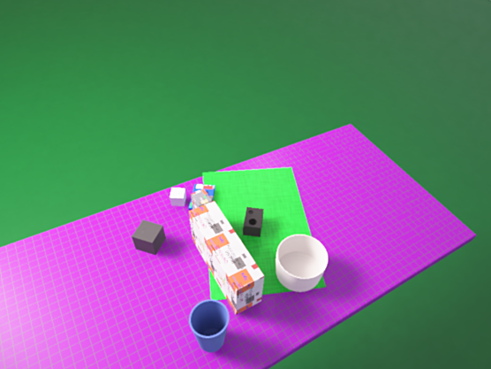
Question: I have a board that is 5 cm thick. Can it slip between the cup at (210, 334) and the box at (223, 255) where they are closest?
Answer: no

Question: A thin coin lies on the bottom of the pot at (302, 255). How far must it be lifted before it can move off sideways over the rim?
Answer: 6 cm

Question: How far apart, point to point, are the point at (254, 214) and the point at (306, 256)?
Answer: 16 cm

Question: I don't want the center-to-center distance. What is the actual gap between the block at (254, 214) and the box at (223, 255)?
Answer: 5 cm

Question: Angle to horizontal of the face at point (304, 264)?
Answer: 0 degrees

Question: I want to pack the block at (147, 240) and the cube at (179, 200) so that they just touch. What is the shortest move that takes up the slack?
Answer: 9 cm

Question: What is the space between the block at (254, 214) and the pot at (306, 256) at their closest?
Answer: 7 cm

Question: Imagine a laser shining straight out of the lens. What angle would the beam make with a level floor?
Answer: 47 degrees

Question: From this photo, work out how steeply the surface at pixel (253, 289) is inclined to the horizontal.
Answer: 90 degrees

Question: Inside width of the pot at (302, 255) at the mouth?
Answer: 11 cm

